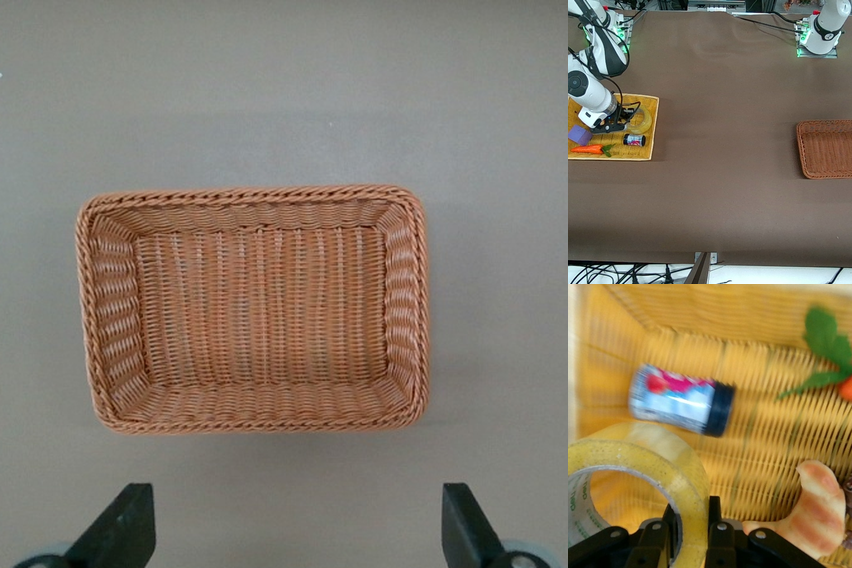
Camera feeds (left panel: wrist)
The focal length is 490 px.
1. fingers -> the brown basket at 100,318: lateral, vertical, depth?
8.8 inches left / 0.9 inches up / 13.2 inches forward
